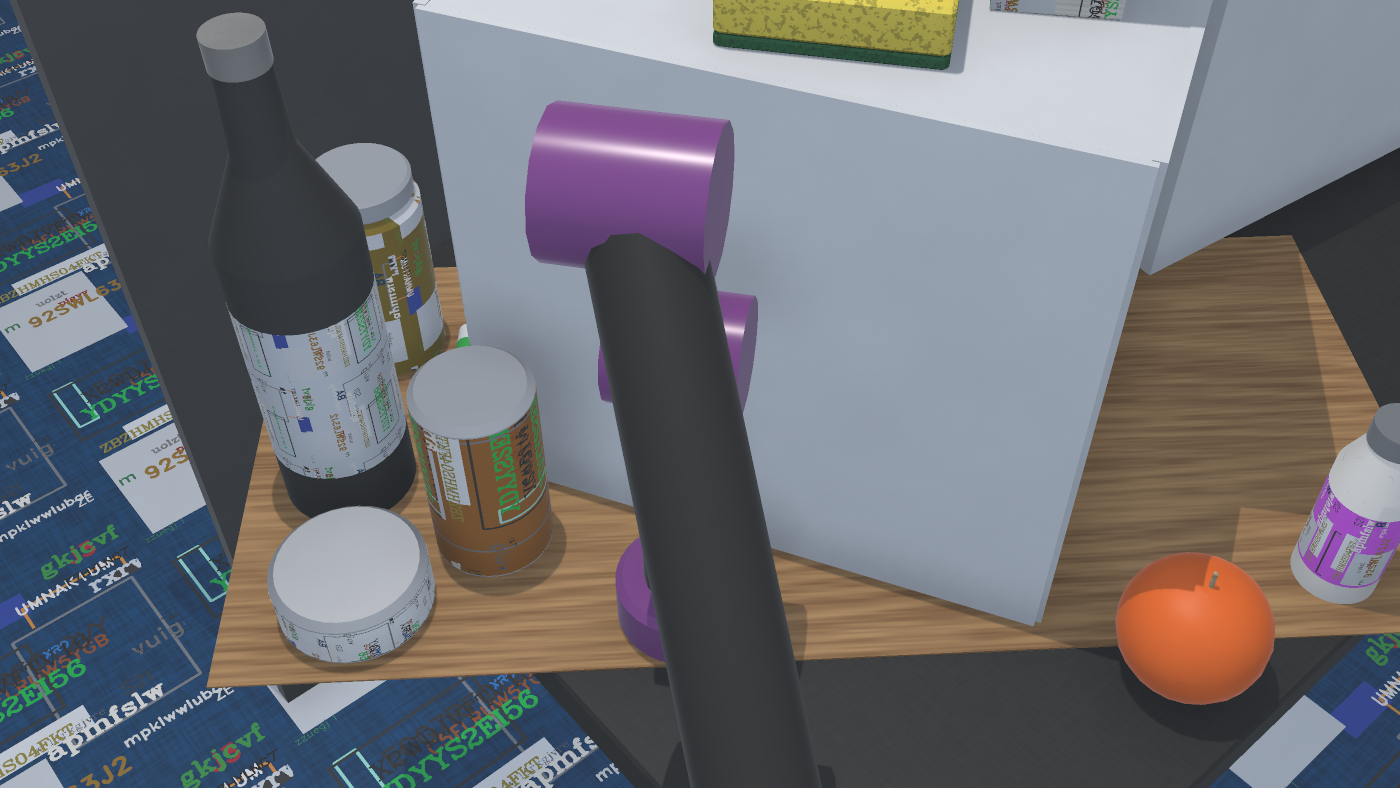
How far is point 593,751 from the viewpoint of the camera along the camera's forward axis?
4.986ft

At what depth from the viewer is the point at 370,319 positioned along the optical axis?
761 millimetres

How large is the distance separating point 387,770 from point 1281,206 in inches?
39.93

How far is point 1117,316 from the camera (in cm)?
62.5

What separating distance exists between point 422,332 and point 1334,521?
0.532 m

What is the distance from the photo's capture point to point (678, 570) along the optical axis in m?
0.477

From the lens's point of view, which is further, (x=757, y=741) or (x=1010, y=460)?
(x=1010, y=460)

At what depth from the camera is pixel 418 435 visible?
0.744 metres

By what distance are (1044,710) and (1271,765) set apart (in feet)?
2.889

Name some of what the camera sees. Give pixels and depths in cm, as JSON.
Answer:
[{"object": "can", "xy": [482, 459], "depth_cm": 74.0}]

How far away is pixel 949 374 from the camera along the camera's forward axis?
2.246 ft

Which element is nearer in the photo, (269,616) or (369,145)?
(269,616)

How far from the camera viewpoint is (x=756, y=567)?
480mm

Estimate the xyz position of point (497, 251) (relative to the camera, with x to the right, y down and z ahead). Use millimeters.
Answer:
(-102, -72, 741)

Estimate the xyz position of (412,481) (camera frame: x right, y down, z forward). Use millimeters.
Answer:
(-169, 51, 862)

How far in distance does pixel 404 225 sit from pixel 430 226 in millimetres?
473

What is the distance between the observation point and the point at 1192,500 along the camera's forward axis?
0.850 metres

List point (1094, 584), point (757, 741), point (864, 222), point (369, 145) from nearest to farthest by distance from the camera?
point (757, 741) < point (864, 222) < point (1094, 584) < point (369, 145)
